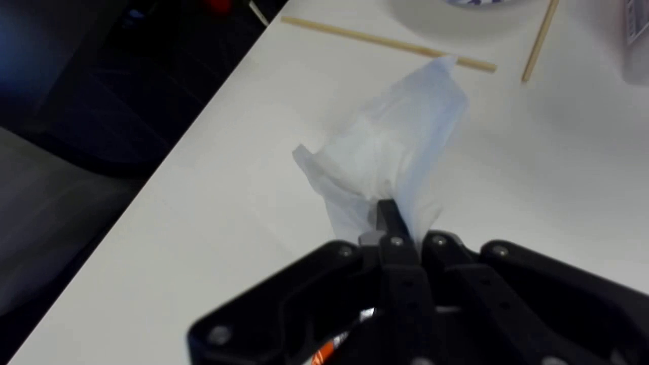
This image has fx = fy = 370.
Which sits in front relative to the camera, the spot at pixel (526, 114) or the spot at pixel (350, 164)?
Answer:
It's the spot at pixel (350, 164).
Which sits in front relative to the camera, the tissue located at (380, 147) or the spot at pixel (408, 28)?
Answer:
It's the tissue located at (380, 147).
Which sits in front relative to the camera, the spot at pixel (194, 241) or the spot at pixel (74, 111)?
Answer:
It's the spot at pixel (194, 241).
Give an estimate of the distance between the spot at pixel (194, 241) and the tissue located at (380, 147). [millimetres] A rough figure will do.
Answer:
About 287 mm, straight-line.
